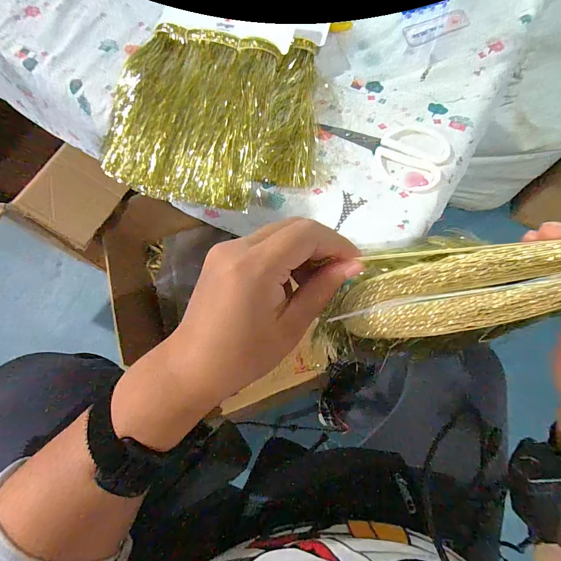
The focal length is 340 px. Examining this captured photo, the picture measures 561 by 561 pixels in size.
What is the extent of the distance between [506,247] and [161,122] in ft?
1.10

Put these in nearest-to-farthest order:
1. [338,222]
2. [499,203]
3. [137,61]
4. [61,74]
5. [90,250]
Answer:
[338,222]
[137,61]
[61,74]
[90,250]
[499,203]

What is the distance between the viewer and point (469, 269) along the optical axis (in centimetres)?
19.3

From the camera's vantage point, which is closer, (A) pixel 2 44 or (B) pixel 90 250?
(A) pixel 2 44

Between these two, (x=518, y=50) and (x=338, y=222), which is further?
(x=518, y=50)

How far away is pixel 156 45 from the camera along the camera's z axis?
1.236 feet

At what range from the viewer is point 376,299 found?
0.20 meters

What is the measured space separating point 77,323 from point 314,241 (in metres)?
1.19

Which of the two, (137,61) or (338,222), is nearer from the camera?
(338,222)

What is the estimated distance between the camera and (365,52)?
40.3 centimetres

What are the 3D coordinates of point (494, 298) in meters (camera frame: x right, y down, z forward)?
(0.123, 0.011, 0.193)

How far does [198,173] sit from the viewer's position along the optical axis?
0.35 metres

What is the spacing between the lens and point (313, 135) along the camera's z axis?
358mm

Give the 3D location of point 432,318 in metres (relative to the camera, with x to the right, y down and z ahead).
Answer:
(0.089, 0.022, 0.196)

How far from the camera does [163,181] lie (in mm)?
349

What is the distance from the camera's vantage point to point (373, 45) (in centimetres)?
40.4

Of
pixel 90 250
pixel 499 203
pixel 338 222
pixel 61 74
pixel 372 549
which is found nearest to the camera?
pixel 372 549

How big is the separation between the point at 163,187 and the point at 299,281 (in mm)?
223

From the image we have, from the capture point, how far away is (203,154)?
345 mm

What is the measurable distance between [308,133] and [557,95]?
89.5 centimetres

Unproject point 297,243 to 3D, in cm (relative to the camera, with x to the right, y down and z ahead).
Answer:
(0.9, -2.0, 17.9)

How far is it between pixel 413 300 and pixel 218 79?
30.9cm

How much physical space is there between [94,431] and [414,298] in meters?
0.21
